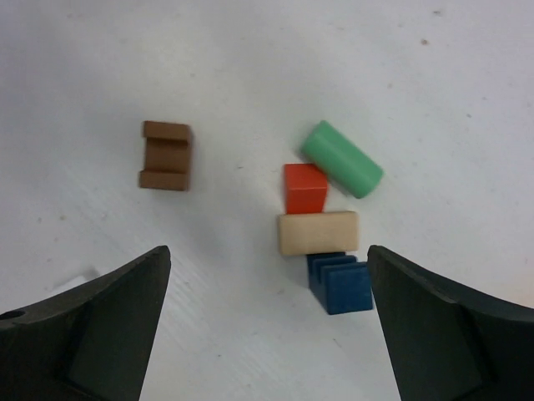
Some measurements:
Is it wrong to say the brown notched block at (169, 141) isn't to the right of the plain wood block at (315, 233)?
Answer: no
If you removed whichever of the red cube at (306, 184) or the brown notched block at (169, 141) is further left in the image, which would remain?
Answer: the red cube
